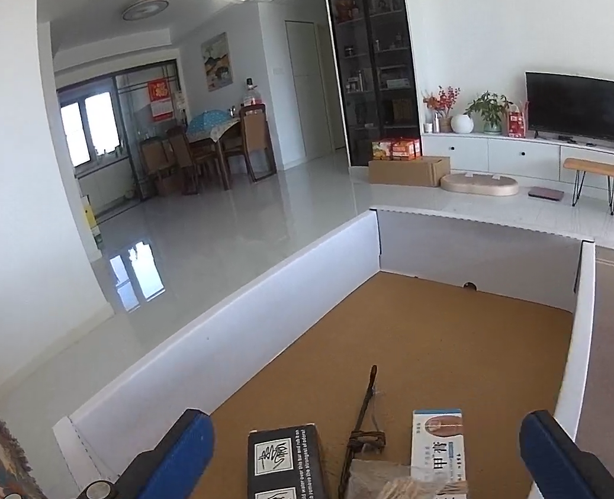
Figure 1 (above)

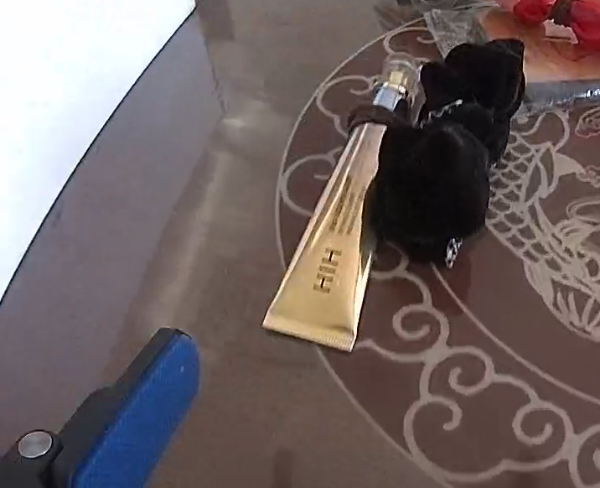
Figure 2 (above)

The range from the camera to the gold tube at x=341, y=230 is 0.2 m.
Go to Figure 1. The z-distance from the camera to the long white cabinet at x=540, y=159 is 2.4 m.
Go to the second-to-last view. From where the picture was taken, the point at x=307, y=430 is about 0.3 m away.
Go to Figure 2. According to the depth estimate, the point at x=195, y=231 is 0.2 m from the camera.
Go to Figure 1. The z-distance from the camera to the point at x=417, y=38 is 2.8 m.
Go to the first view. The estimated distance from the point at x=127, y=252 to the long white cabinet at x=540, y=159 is 3.5 m.
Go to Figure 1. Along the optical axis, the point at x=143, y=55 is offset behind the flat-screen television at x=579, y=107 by 2.5 m.
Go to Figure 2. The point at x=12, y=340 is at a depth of 0.2 m.
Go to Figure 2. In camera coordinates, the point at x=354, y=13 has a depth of 0.3 m.
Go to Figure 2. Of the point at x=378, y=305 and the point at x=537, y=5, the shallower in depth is the point at x=378, y=305.
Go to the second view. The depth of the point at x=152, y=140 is 0.3 m.
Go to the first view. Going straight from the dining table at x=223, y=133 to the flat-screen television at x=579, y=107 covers 3.6 m.
